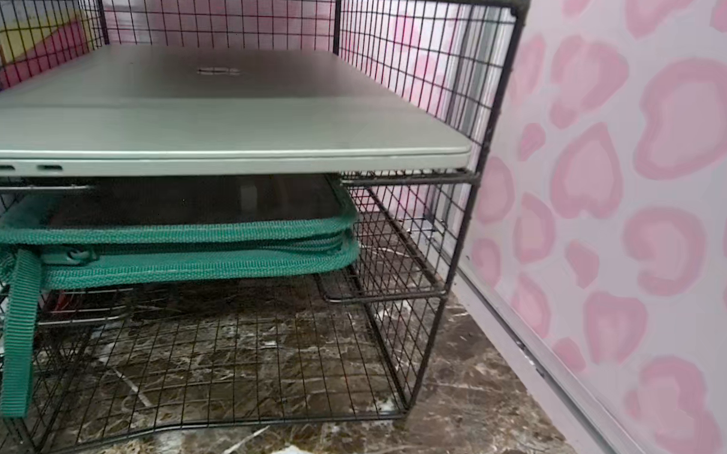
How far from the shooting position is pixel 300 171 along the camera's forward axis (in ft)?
0.514

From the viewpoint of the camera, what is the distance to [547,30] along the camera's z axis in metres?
0.417

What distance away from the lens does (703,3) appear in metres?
0.303

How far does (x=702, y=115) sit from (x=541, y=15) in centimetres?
17.6

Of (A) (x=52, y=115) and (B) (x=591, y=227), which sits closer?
(A) (x=52, y=115)

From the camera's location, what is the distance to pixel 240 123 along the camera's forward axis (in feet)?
0.578

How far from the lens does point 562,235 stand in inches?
15.60

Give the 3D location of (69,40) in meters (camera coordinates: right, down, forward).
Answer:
(-0.224, -0.132, 0.293)

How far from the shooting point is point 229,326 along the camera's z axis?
298mm

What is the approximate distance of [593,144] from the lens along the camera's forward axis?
37.1 cm

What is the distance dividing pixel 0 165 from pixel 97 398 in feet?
0.542

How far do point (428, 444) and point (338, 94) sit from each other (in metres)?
0.198

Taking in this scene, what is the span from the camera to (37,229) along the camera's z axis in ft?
0.536

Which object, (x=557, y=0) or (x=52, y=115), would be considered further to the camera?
(x=557, y=0)

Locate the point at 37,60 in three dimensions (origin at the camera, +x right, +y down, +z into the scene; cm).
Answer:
(-20.2, -9.6, 23.4)

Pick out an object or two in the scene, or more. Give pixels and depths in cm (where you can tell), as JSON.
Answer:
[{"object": "green zipped case", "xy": [172, 256], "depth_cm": 19.1}, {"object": "black wire rack", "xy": [397, 54]}, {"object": "closed silver laptop", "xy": [186, 123], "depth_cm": 16.9}]

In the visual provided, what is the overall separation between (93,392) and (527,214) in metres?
0.409

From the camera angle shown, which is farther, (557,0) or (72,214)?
(557,0)
